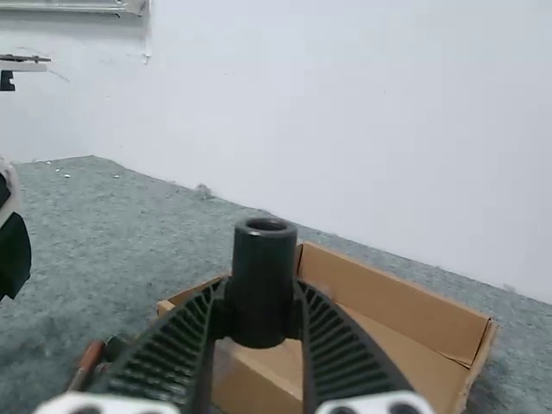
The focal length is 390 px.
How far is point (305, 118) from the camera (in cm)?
50.2
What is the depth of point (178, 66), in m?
0.58
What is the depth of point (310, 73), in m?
0.48
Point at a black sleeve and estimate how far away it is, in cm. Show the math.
Pixel: (265, 258)
Endpoints: (252, 348), (269, 217)
Span in pixels = √((269 − 252)² + (348 − 217)²) = 132 px
True span ≈ 3.7 cm
Depth = focal length × true span / span in pixels = 390 × 3.7 / 132 = 10.9 cm
